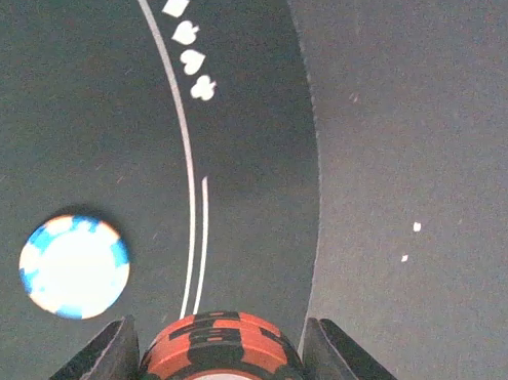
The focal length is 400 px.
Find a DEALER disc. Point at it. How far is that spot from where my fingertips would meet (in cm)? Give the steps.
Where the fingertips would meet: at (221, 340), depth ≈ 9.6 cm
DEALER disc: at (73, 260), depth ≈ 15.9 cm
Forward = object depth - fingertip depth = 15.9 - 9.6 = 6.3 cm
Right of the fingertips ≈ -5.7 cm
Down from the fingertips ≈ -1.0 cm
Straight-line distance = √(forward² + right² + down²) = √(6.3² + (-5.7)² + (-1.0)²) = 8.6 cm
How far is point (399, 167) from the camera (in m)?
0.166
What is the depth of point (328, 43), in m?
0.159
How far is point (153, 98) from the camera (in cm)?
15.7
